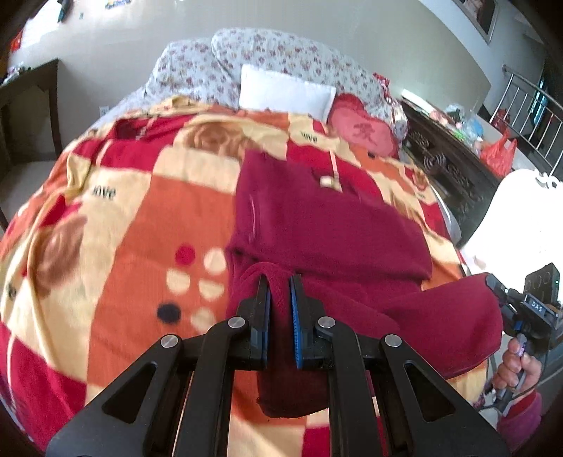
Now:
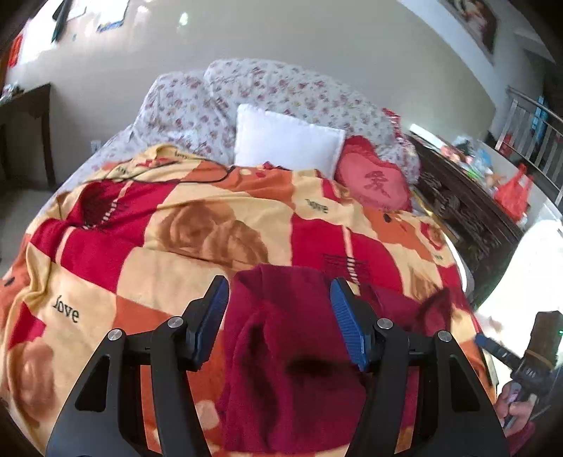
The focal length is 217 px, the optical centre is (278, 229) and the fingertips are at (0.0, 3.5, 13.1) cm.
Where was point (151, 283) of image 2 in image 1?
[182, 162]
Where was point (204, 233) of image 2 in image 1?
[220, 142]
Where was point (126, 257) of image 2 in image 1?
[160, 151]
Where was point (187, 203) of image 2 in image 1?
[207, 122]
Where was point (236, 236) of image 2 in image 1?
[244, 146]
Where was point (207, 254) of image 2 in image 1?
[222, 154]
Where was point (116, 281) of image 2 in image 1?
[153, 164]
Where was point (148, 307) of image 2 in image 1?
[178, 179]
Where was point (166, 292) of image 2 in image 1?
[193, 168]
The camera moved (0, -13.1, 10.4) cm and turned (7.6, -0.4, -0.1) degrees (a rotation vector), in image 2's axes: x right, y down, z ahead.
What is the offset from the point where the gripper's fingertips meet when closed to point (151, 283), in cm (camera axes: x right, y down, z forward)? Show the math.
In image 1: (182, 162)
Lens distortion: too large to triangulate
Depth by eye ≈ 22.5 cm
Right of the camera ≈ -15.4 cm
Down from the camera ≈ 6.5 cm
Offset = (right, down, depth) - fingertips = (-15.4, 6.5, 22.5) - (0.0, 3.5, 13.1) = (-15.4, 3.0, 9.4) cm
Would the fingertips close on that exact spot? no
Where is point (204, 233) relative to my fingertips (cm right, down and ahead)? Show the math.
In image 1: (220, 142)
Lens distortion: too large to triangulate
Depth by eye ≈ 32.6 cm
Right of the camera ≈ -11.6 cm
Down from the camera ≈ 0.6 cm
Offset = (right, down, depth) - fingertips = (-11.6, 0.6, 32.6) - (0.0, 3.5, 13.1) = (-11.6, -2.9, 19.5) cm
Would the fingertips close on that exact spot? no
